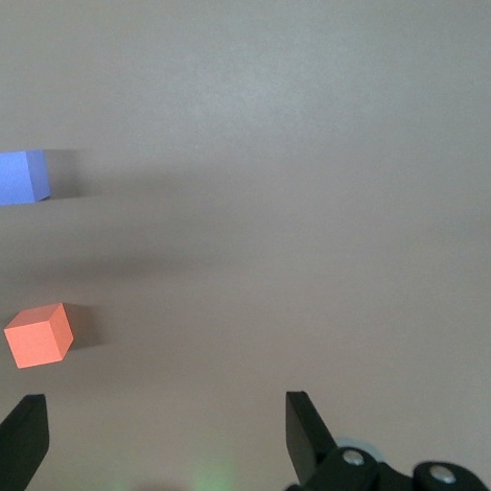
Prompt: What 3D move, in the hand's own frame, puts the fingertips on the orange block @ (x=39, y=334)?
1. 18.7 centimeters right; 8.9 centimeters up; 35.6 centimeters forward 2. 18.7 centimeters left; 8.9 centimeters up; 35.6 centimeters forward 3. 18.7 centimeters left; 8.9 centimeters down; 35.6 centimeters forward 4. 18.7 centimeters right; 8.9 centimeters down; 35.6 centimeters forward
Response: 3

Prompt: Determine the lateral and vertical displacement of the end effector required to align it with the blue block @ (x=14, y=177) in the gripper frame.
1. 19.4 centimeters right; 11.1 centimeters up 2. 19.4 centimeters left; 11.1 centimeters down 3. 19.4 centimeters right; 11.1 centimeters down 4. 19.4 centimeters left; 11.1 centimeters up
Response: 4

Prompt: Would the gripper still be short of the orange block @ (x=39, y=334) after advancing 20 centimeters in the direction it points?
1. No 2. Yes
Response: 2

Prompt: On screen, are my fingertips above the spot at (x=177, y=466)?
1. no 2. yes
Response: 2

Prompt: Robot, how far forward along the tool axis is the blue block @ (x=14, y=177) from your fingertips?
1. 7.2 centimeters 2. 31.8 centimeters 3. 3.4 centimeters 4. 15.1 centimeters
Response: 2

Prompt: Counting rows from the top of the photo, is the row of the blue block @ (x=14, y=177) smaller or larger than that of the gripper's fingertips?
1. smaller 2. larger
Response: 1

